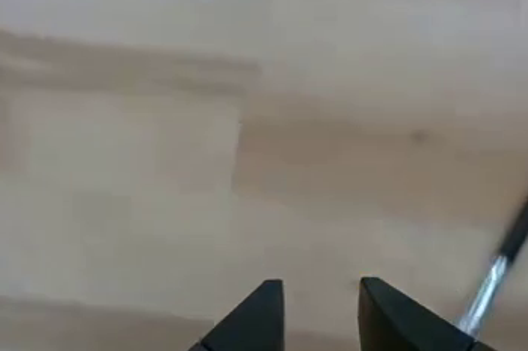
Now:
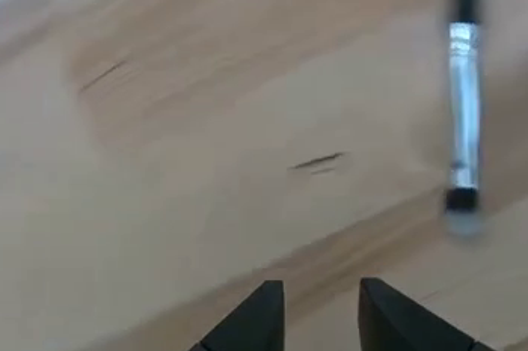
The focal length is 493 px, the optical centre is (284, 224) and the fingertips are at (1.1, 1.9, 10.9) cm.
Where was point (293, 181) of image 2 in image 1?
[341, 289]
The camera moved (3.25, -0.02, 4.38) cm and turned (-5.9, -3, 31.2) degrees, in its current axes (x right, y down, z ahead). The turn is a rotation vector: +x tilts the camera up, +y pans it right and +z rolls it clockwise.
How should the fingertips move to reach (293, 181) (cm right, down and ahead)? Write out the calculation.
Same point in image 1: (341, 289)
Lens distortion: small
Corrected for the turn = (341, 289) rotated by (5.9, 3, -31.2) degrees = (378, 195)
Disparity in x = 378 - 293 = 85 px
Pixels from centre = 378 - 284 = 94 px
Depth = (focal length * move right - pixels from centre * move ahead) / disparity = (493 * 3.25 - 94 * 4.38) / 85 = (1602.25 - 411.72) / 85 = 1190.53 / 85 = 14.0 cm
Right of the camera = (x - centre x) * depth / focal length = (293 - 284) * 14.0 / 493 = 0.3 cm
Down from the camera = (y - centre y) * depth / focal length = (181 - 224) * 14.0 / 493 = -1.2 cm
Offset = (right, down, depth) - fingertips = (0.3, -1.2, 14.0) - (1.1, 1.9, 10.9) = (-0.8, -3.1, 3.1) cm
If I closed now, would that point be between the fingertips? no
